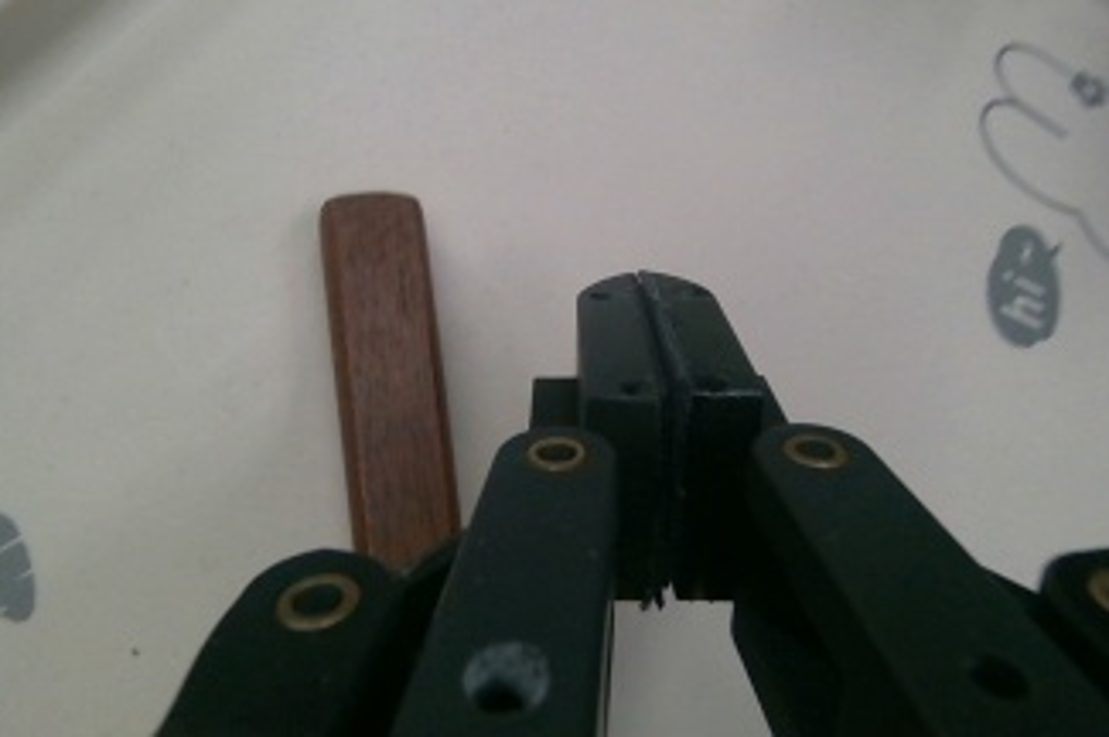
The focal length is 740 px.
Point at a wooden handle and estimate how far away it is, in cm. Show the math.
Position in the image: (390, 373)
Opposite edges: (337, 385), (442, 373)
Size in pixels = √((442 − 337)² + (385 − 373)²) = 106 px
Actual size ≈ 1.5 cm
Depth = focal length × actual size ÷ size in pixels = 740 × 1.5 ÷ 106 = 10.5 cm
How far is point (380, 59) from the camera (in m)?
0.137
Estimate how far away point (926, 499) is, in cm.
13.7
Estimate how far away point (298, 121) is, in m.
0.128
